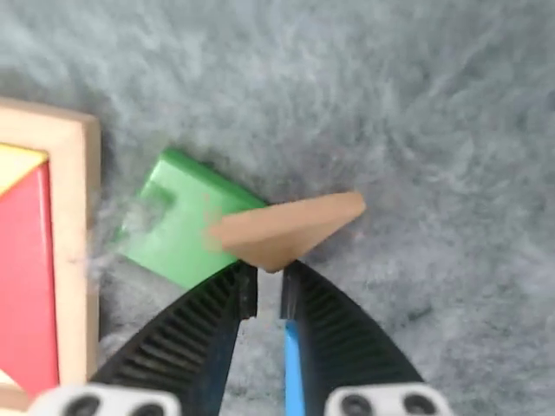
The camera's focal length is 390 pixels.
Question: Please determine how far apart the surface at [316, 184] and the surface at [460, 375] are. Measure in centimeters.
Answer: ~9.2 cm.

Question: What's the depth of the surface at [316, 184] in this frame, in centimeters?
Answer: ~11.3 cm.

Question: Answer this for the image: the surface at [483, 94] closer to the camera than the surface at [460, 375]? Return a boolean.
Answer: True

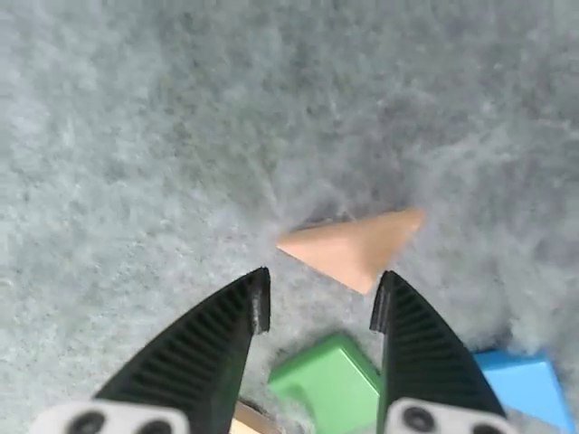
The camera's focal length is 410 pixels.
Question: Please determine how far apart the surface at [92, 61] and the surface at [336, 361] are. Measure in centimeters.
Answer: ~13.0 cm.

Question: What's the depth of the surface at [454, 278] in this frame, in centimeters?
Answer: ~13.3 cm.

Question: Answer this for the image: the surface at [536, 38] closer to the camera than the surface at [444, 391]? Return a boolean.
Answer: False

